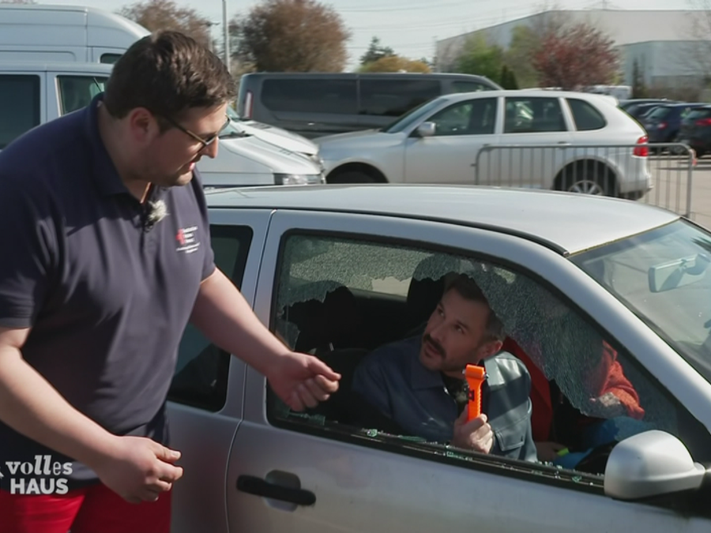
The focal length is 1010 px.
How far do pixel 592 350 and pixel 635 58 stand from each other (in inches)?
2849

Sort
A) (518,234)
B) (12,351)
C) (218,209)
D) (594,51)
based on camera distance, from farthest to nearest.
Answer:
(594,51) > (218,209) > (518,234) > (12,351)

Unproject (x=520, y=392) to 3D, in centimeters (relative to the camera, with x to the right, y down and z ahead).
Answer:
(45, 34, 275)

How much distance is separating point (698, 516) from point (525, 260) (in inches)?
27.0

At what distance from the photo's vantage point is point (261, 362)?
8.09 ft

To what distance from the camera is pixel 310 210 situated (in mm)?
2796

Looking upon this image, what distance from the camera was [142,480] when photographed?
6.42ft

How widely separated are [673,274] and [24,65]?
289 inches

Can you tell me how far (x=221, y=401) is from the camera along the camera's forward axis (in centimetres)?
271

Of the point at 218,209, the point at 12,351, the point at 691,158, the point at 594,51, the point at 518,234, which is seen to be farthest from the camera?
the point at 594,51

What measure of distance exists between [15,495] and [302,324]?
3.13ft

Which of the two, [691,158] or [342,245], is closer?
[342,245]

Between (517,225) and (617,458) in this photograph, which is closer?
(617,458)

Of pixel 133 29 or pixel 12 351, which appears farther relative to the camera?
pixel 133 29

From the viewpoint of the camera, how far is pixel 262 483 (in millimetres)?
2551

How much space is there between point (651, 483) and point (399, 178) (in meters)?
10.3

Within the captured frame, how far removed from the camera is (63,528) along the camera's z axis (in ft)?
7.21

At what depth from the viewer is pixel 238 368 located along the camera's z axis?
269 cm

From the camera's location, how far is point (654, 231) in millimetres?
2743

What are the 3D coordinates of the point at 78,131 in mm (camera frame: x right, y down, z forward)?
(-569, -278, 2103)

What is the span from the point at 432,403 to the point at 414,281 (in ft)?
1.31

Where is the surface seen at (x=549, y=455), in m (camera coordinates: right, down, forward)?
(0.52, 0.50, 2.68)

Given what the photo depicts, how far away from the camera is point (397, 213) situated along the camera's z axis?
8.84ft
